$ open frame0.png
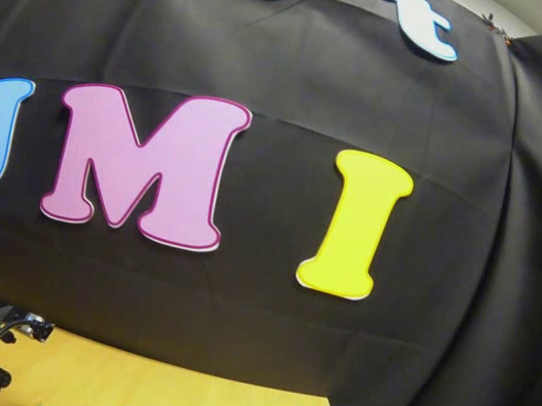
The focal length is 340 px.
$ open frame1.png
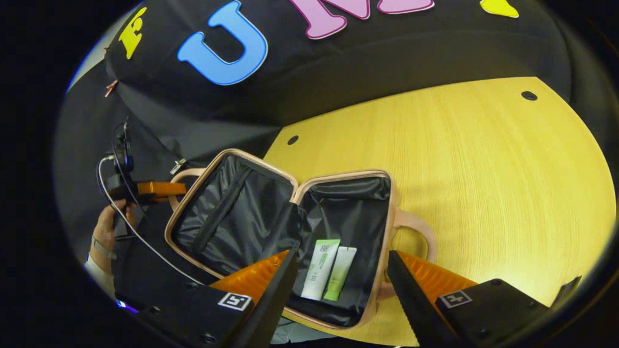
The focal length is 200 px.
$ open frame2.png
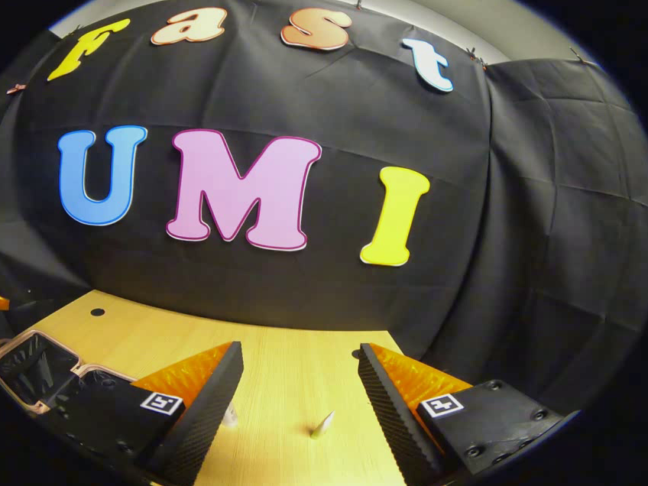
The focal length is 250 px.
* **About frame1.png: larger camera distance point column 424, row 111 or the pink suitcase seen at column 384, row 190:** point column 424, row 111
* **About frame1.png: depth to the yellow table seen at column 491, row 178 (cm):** 25
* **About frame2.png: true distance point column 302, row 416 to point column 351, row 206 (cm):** 59
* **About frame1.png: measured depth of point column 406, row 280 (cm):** 9
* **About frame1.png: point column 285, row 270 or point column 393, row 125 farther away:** point column 393, row 125
